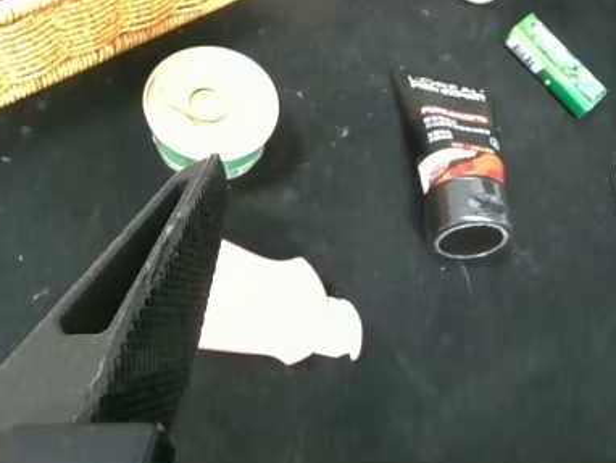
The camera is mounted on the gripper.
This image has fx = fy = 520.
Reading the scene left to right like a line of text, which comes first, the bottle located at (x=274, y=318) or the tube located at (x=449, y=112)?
The bottle.

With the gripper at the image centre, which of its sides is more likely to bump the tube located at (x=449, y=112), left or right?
Right.

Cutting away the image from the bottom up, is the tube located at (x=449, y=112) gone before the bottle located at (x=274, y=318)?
No.

